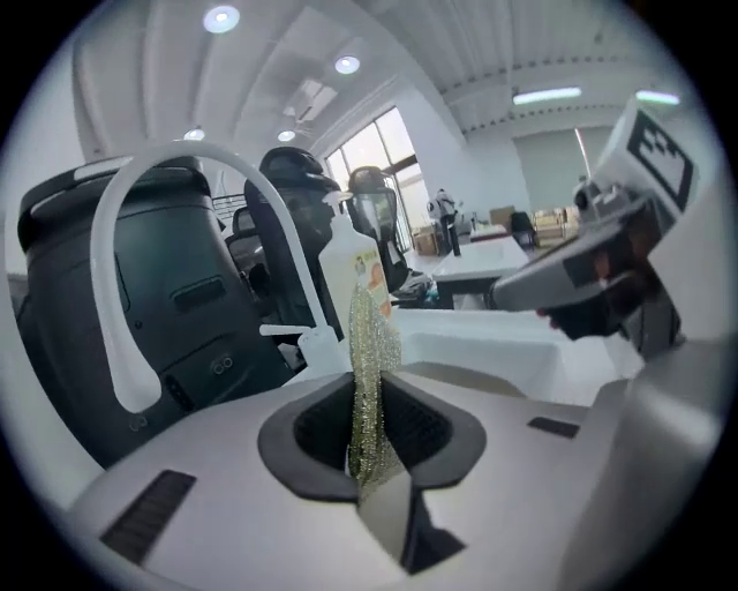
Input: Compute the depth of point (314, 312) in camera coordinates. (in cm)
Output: 24.1 centimeters
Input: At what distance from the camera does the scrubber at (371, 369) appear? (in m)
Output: 0.104 meters
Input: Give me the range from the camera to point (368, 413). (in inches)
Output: 3.7 inches
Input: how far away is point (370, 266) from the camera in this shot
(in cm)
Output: 29.3 centimeters
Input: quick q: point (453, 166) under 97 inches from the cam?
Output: no
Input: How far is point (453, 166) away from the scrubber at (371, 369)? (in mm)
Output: 4936 millimeters
